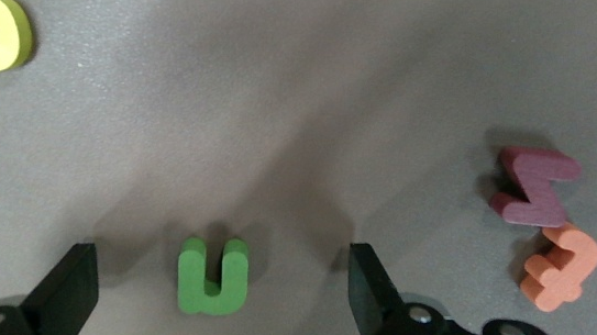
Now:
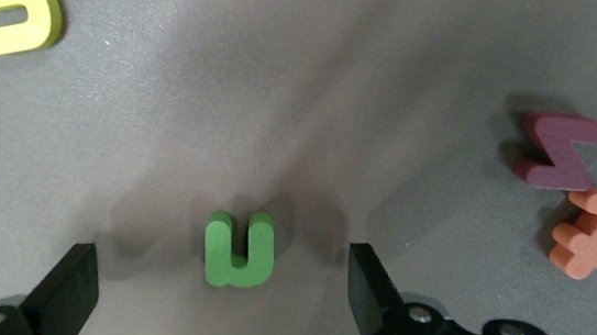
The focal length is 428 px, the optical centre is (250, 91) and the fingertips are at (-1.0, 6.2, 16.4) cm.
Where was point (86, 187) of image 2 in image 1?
[57, 210]
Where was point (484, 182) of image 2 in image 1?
[460, 214]
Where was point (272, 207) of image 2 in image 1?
[246, 234]
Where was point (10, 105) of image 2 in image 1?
out of view
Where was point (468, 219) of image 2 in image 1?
[443, 249]
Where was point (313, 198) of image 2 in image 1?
[292, 219]
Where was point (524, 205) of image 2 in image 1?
[498, 238]
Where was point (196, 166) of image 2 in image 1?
[171, 192]
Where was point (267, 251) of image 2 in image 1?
[241, 281]
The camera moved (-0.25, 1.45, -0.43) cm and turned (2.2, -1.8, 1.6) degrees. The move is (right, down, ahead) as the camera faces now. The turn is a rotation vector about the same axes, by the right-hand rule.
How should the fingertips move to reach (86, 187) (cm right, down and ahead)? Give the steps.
Match in image 1: (57, 210)
Lens distortion: small
Without the rotation = (57, 210) rotated by (-2.2, 1.8, -1.6) degrees = (74, 231)
Shift in y = 231 - 187 = 44 px
Pixels from centre = 231 - 91 = 140 px
Depth = (focal length * move down - pixels from centre * move ahead) / shift = (428 * 1.45 - 140 * (-0.43)) / 44 = (620.6 - (-60.2)) / 44 = 680.8 / 44 = 15.5 cm
Right of the camera = (x - centre x) * depth / focal length = (86 - 250) * 15.5 / 428 = -5.9 cm
Down from the camera = (y - centre y) * depth / focal length = (187 - 91) * 15.5 / 428 = 3.5 cm
Offset = (right, down, depth) - fingertips = (-5.9, 3.5, 15.5) - (-1.0, 6.2, 16.4) = (-4.9, -2.7, -0.9) cm
If I closed now, would that point be between the fingertips? no
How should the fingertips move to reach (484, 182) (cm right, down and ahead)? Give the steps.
Match in image 1: (460, 214)
Lens distortion: small
Without the rotation = (460, 214) rotated by (-2.2, 1.8, -1.6) degrees = (483, 228)
Shift in y = 228 - 182 = 46 px
Pixels from centre = 228 - 91 = 137 px
Depth = (focal length * move down - pixels from centre * move ahead) / shift = (428 * 1.45 - 137 * (-0.43)) / 46 = (620.6 - (-58.91)) / 46 = 679.51 / 46 = 14.8 cm
Right of the camera = (x - centre x) * depth / focal length = (484 - 250) * 14.8 / 428 = 8.1 cm
Down from the camera = (y - centre y) * depth / focal length = (182 - 91) * 14.8 / 428 = 3.1 cm
Offset = (right, down, depth) - fingertips = (8.1, 3.1, 14.8) - (-1.0, 6.2, 16.4) = (9.1, -3.1, -1.6) cm
If I closed now, would that point be between the fingertips? no
